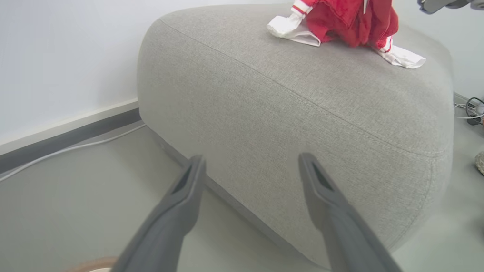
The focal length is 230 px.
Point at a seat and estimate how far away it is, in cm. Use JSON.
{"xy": [285, 90], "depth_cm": 31.3}
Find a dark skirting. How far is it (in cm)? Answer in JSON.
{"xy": [47, 146], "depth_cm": 53.0}
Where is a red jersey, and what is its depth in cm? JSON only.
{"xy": [351, 14], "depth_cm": 33.8}
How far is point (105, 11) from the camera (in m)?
0.483
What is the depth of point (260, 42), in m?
0.368
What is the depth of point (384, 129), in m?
0.276
